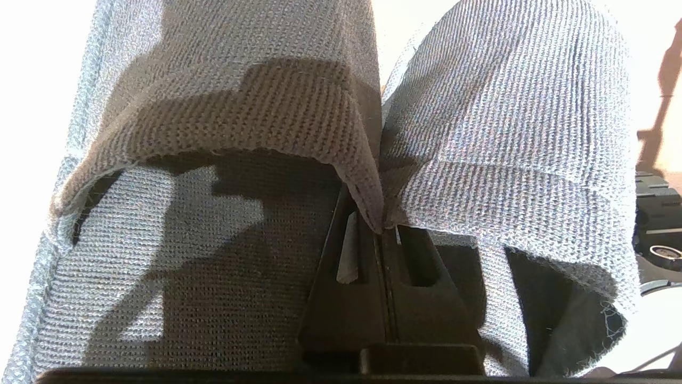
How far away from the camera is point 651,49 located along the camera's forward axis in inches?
16.24

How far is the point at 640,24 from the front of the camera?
40.2 centimetres
